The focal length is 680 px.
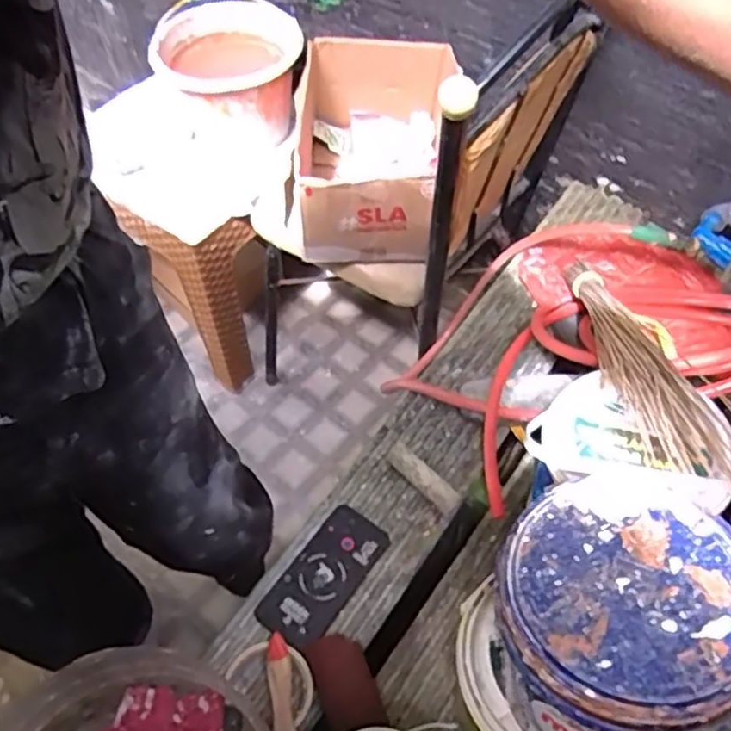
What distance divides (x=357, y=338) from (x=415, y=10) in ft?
2.41

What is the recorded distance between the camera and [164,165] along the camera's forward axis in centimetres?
135.4

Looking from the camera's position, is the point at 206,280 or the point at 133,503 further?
the point at 206,280

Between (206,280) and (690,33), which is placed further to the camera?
(206,280)

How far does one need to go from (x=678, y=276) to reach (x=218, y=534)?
0.76 metres

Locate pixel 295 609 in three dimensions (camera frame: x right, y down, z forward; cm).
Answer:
(-7.8, 27.1, 75.8)

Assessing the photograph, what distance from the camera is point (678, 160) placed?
3.408ft

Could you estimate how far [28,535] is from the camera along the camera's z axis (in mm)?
601

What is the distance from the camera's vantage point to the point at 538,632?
400 mm

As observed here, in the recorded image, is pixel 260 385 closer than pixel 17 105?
No

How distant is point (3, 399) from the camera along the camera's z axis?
46.9 centimetres

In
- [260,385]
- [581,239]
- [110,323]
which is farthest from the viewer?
[260,385]

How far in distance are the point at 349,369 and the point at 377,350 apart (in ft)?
0.29

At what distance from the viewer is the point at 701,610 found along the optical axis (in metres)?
0.40

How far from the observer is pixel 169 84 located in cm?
124.7

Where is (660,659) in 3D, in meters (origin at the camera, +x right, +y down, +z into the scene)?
(0.165, 0.165, 0.381)

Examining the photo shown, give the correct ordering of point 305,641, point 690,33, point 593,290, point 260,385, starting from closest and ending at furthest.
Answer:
point 690,33
point 305,641
point 593,290
point 260,385

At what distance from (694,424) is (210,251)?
0.88 metres

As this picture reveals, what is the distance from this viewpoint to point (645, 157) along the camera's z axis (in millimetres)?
1073

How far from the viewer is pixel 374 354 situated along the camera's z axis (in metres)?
1.62

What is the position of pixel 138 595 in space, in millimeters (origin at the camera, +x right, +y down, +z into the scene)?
(-383, 388, 1149)

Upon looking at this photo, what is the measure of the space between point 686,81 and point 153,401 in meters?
0.84

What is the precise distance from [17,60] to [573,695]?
42.2 centimetres
